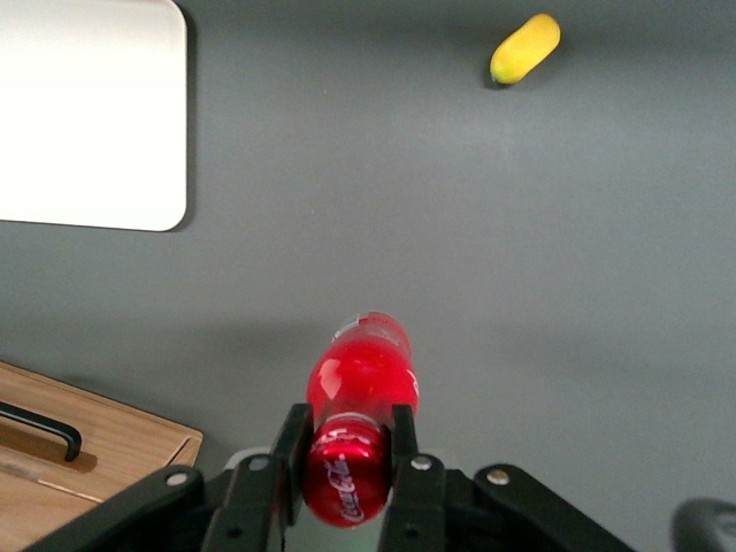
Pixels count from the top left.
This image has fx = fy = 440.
A grasp on the yellow oval fruit requires a jaw opening of about 4.5 centimeters.
The direct distance between the small red coke bottle near (360, 403) and the pale cream tray near (86, 116) works out to 55.3 centimeters.
Relative to the camera, the yellow oval fruit sits at a depth of 47.6 centimeters.
In camera coordinates, the black handle has a depth of 45.8 centimeters.
